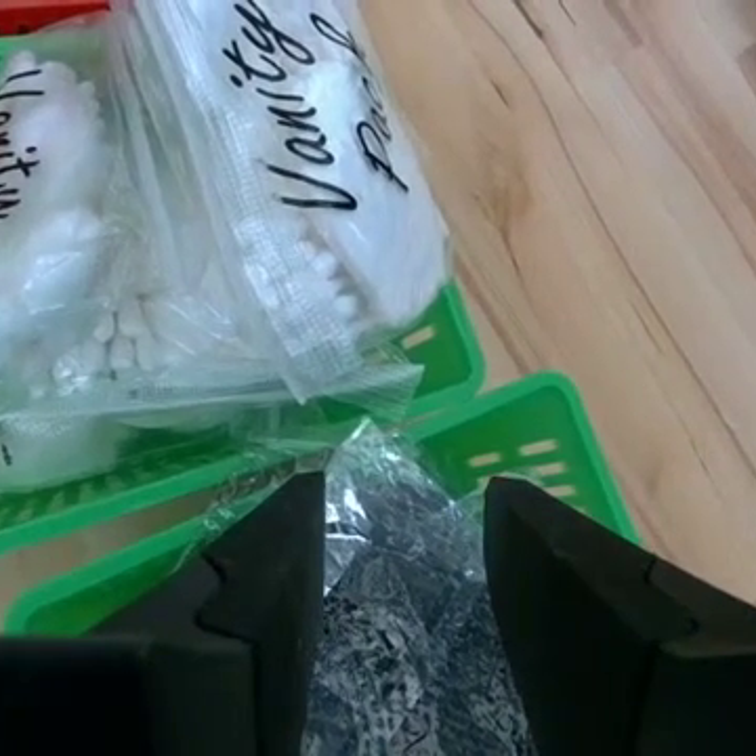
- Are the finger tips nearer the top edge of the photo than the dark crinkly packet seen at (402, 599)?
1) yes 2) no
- 1)
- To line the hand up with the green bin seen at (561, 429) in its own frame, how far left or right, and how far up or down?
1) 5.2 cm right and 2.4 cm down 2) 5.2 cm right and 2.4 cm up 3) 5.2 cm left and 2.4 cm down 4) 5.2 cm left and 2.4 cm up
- 1)
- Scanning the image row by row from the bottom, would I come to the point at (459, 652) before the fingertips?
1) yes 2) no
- 1)
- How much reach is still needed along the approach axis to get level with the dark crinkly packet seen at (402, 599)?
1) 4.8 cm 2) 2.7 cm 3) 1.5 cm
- 2)
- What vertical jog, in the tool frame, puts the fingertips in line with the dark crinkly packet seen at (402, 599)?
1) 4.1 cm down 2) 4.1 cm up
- 1)
